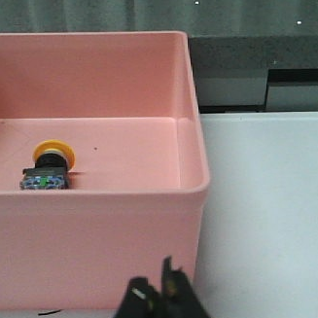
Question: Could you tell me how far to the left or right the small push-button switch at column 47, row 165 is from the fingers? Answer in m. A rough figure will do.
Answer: 0.10 m left to line up with the small push-button switch at column 47, row 165.

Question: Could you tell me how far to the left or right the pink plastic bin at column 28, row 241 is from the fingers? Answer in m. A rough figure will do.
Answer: 0.08 m left to line up with the pink plastic bin at column 28, row 241.

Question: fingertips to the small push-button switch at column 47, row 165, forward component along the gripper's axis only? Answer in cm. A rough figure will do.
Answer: 30 cm from the fingertips.

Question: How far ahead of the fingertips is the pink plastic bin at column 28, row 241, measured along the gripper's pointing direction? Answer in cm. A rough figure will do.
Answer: 15 cm forward.

